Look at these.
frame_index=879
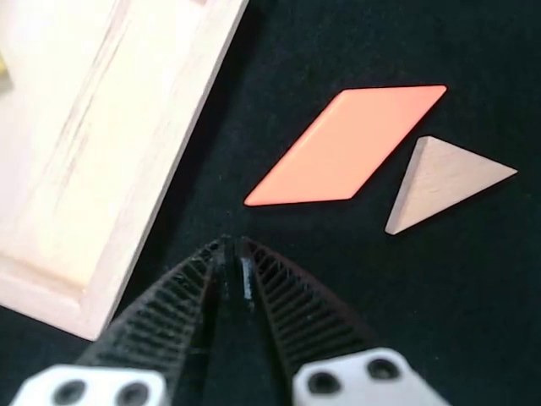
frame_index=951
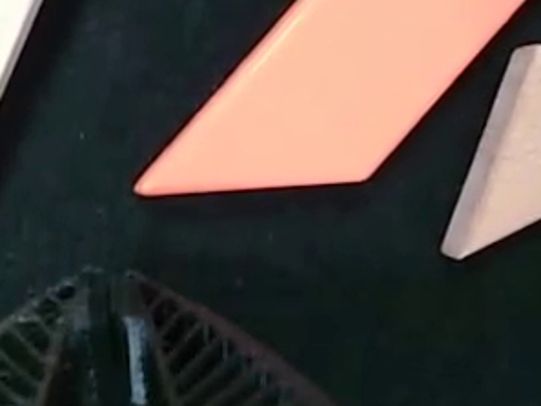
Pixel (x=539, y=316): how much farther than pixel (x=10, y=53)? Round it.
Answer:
2 cm
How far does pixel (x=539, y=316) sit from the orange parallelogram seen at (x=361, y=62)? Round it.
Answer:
5 cm
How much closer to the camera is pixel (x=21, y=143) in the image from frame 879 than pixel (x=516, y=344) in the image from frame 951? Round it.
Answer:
2 cm
